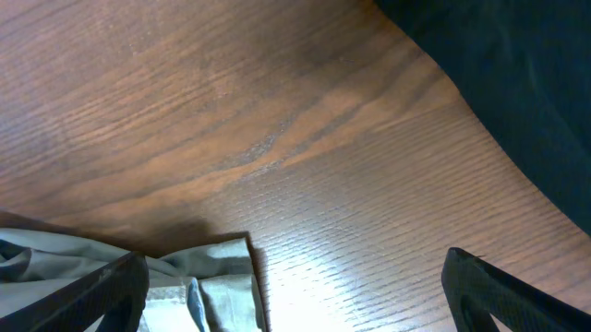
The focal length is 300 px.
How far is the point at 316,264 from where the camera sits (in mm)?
231

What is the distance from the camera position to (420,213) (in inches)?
8.61

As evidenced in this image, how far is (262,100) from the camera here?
233mm

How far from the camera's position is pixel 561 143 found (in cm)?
19.8

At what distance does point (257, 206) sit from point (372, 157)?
0.316 feet

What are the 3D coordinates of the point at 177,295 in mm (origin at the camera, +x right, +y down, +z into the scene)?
(-84, 96, 218)

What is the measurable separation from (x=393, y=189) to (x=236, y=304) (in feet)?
0.503

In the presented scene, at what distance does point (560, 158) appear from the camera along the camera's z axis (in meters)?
0.199

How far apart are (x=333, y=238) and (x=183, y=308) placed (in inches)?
4.86

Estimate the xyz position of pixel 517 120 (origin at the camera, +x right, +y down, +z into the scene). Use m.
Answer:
(0.154, -0.030, 0.203)

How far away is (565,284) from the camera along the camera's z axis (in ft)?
0.675

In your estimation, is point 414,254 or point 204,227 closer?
point 414,254

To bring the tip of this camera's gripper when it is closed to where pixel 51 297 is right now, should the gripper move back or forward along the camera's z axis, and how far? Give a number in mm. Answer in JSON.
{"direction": "back", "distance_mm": 28}

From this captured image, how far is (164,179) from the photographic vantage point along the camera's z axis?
0.247 meters

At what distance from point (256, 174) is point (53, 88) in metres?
0.196

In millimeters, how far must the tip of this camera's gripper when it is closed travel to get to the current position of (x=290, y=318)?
165

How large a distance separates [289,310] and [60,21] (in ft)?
1.016

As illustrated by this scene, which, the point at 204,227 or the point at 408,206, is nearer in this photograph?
the point at 408,206

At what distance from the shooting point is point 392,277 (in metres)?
0.223

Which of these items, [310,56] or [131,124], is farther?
[131,124]

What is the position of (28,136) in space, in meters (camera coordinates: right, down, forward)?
(-0.236, -0.026, 0.264)

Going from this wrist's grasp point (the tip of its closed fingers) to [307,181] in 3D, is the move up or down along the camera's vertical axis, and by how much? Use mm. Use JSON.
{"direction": "up", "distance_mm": 22}

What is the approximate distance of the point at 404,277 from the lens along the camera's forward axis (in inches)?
8.72

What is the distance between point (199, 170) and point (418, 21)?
7.81 inches

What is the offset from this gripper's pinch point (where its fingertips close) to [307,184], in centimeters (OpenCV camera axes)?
(1.1, -1.9, 13.5)
